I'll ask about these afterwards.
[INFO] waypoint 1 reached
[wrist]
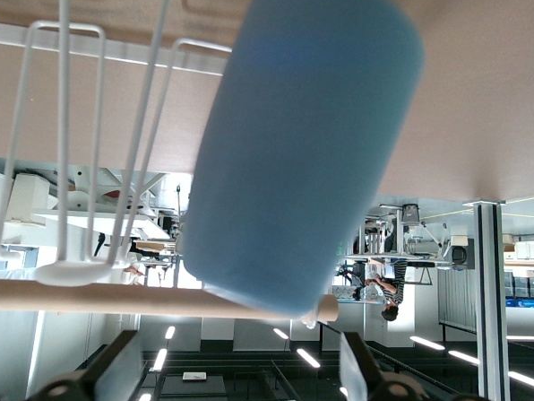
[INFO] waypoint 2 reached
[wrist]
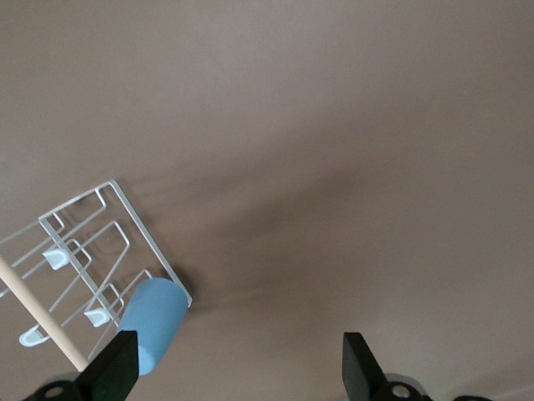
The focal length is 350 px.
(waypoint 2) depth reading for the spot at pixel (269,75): 0.439 meters
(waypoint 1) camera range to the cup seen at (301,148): 0.132 meters
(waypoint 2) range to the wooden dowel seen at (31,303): 0.357 meters
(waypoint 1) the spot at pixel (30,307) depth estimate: 0.150 meters
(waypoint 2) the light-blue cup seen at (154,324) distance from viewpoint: 0.410 meters
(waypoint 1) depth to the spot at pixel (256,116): 0.136 meters
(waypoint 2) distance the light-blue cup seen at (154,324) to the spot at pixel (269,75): 0.336 meters
